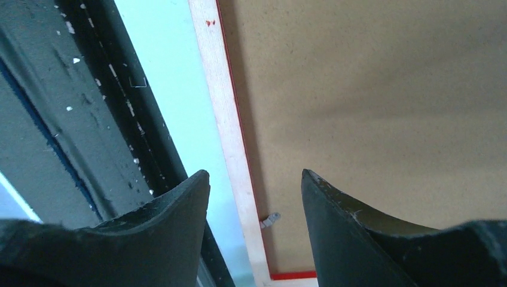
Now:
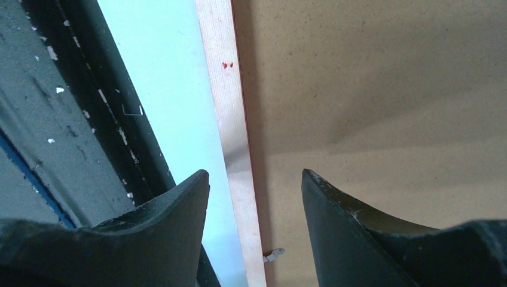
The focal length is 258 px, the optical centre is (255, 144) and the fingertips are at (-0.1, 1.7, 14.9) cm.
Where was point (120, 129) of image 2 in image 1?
[128, 101]
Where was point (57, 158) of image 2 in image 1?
[74, 125]
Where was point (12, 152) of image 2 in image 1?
[37, 120]
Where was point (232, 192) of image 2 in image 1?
[224, 148]
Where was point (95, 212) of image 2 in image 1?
[106, 179]
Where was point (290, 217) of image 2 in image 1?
[282, 178]
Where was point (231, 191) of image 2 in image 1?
[222, 146]
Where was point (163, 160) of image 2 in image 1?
[166, 130]
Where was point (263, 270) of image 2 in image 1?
[260, 236]
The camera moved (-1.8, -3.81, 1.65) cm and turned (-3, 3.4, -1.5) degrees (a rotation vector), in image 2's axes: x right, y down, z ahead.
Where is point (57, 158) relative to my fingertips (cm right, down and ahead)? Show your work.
Match in image 1: (74, 125)
Lens distortion: small
Corrected for the turn = (74, 125) rotated by (3, -3.4, 1.5) degrees = (50, 105)
Disparity in y = 105 - 158 = -53 px
Pixels from centre = 105 - 144 = -39 px
Depth = (focal length × move down - pixels from centre × move ahead) / disparity = (258 × (-3.81) - (-39) × 1.65) / (-53) = (-982.98 - (-64.35)) / (-53) = -918.63 / (-53) = 17.3 cm
Right of the camera ≈ -13.5 cm
Down from the camera ≈ 0.9 cm
Offset = (right, down, depth) - fingertips = (-13.5, 0.9, 17.3) - (-0.1, 1.7, 14.9) = (-13.4, -0.8, 2.4) cm
Would closing now pinch that exact spot? no
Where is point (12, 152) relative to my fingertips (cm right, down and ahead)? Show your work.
Match in image 1: (37, 120)
Lens distortion: small
Corrected for the turn = (37, 120) rotated by (3, -3.4, 1.5) degrees = (9, 98)
Disparity in y = 98 - 152 = -54 px
Pixels from centre = 98 - 144 = -46 px
Depth = (focal length × move down - pixels from centre × move ahead) / disparity = (258 × (-3.81) - (-46) × 1.65) / (-54) = (-982.98 - (-75.9)) / (-54) = -907.08 / (-54) = 16.8 cm
Right of the camera ≈ -16.1 cm
Down from the camera ≈ 0.5 cm
Offset = (right, down, depth) - fingertips = (-16.1, 0.5, 16.8) - (-0.1, 1.7, 14.9) = (-16.0, -1.2, 1.9) cm
Would closing now pinch that exact spot? no
